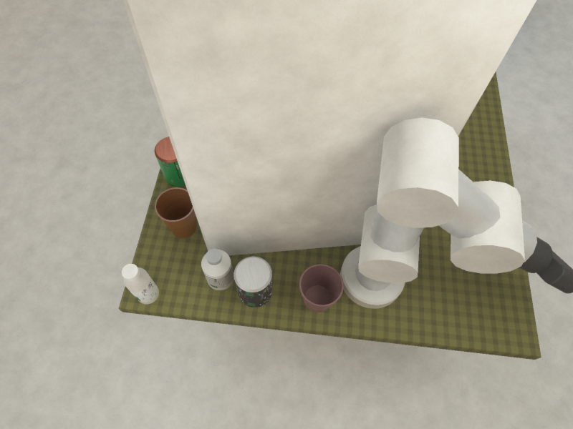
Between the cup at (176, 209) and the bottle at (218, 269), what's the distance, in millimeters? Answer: The estimated distance from the bottle at (218, 269) to the cup at (176, 209) is 213 mm.
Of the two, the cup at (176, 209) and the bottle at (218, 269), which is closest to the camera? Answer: The nearer to the camera, of the cup at (176, 209) and the bottle at (218, 269), is the bottle.
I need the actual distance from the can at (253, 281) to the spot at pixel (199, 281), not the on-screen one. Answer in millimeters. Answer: The straight-line distance between the can at (253, 281) and the spot at pixel (199, 281) is 170 mm.
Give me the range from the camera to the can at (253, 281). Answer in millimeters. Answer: The camera is separated from the can at (253, 281) by 848 mm.
